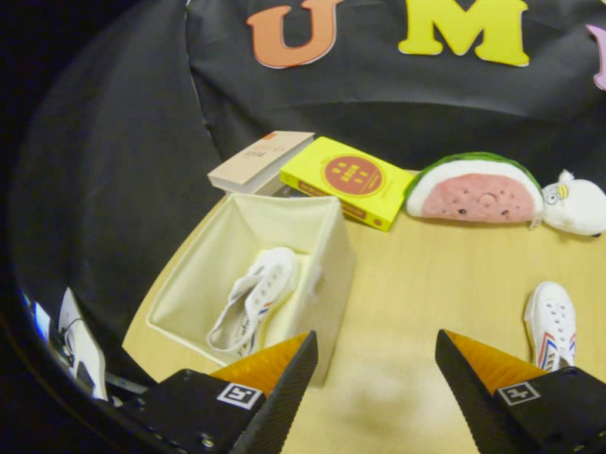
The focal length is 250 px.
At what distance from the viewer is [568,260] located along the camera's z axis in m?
0.259

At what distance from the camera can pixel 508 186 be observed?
326mm

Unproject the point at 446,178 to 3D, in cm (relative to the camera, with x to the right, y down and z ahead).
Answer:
(24.9, -10.2, 38.1)

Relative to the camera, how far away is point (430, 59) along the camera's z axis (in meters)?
0.441

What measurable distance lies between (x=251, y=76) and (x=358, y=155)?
1.780 ft

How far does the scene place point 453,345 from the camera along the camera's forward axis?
0.327ft

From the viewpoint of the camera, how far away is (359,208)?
46.0 centimetres

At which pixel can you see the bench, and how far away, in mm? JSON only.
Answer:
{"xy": [420, 283], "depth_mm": 350}

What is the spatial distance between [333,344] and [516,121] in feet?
2.478

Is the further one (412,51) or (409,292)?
(412,51)

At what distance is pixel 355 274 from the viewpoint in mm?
403

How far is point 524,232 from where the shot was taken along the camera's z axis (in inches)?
13.86

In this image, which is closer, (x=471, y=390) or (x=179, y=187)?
(x=471, y=390)

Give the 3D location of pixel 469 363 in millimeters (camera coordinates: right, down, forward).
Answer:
(70, 75, 78)

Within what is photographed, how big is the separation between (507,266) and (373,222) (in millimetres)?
270

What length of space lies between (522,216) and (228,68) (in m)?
1.043

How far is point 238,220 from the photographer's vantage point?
0.415 meters

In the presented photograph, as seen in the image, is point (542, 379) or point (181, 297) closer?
point (542, 379)

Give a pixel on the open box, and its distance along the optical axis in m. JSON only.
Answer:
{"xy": [333, 268], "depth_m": 0.297}
